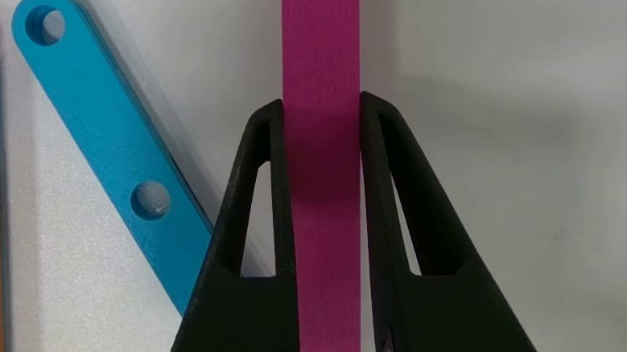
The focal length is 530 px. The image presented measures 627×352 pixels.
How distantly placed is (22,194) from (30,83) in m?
0.030

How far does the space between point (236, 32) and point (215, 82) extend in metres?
0.014

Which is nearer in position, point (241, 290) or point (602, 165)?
point (241, 290)

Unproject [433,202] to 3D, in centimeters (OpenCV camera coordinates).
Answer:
(2.2, 0.5, 9.8)

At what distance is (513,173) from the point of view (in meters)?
0.134

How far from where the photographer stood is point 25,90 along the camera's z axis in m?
0.131

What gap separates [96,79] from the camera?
0.407 feet

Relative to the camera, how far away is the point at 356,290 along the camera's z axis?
12.7 cm

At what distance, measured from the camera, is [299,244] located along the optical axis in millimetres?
125

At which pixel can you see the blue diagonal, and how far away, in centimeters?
(107, 139), 12.6 centimeters

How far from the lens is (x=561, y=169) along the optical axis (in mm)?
134

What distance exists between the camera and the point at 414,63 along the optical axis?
0.428 ft

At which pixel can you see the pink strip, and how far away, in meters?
[319,12], 0.118 meters

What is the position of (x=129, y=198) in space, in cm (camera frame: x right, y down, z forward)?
(-4.6, 0.5, 12.8)

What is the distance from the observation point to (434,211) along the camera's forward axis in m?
0.097

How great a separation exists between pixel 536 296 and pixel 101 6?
0.438 ft

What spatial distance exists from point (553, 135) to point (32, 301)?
14.2 cm
